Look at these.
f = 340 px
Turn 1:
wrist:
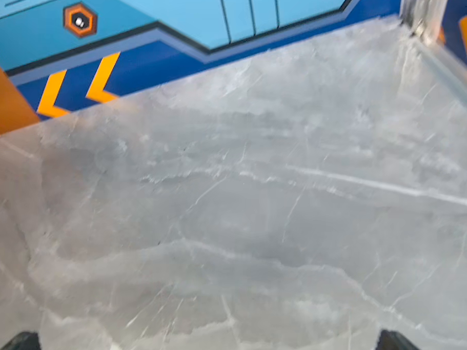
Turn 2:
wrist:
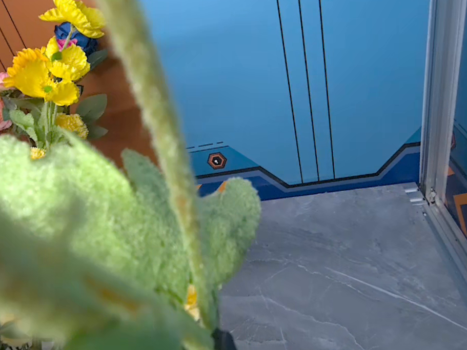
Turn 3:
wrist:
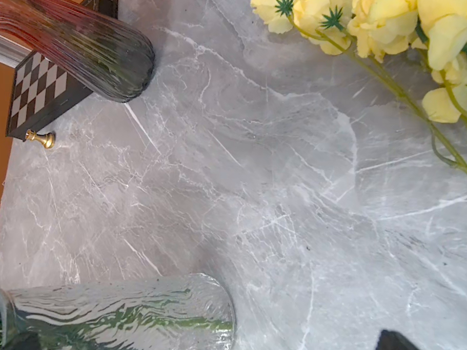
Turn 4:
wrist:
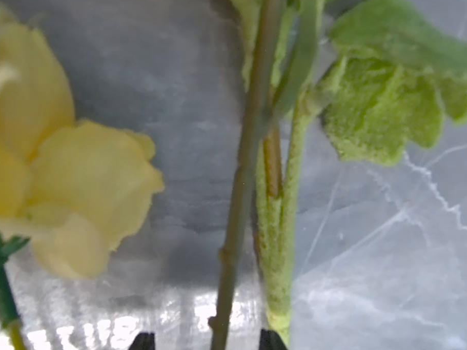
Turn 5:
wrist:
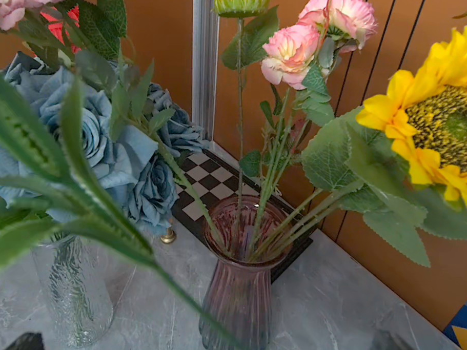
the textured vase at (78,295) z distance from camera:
43.3 cm
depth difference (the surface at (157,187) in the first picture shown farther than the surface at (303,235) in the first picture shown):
6.5 cm
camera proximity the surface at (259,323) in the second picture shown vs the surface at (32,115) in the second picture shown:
The surface at (32,115) in the second picture shown
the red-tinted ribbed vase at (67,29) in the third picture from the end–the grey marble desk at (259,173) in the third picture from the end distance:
28.1 cm
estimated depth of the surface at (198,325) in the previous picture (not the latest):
11.4 cm
